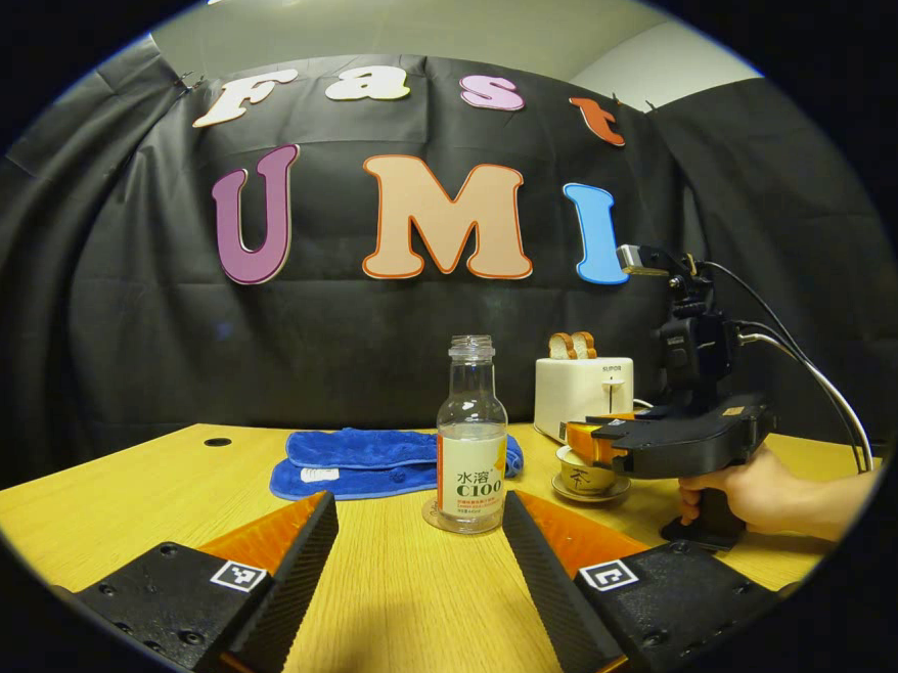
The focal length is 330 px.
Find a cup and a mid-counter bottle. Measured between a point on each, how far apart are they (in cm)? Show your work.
Cup: at (585, 477), depth ≈ 28.8 cm
Mid-counter bottle: at (472, 438), depth ≈ 26.9 cm
Offset in the image plane ≈ 14.4 cm
Depth offset = 28.8 - 26.9 = 1.9 cm
Distance = sqrt(offset in the image plane^2 + depth offset^2) = sqrt(14.4^2 + 1.9^2) = 14.5 cm
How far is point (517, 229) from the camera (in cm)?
64.5
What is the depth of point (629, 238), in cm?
67.3
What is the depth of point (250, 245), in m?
0.623
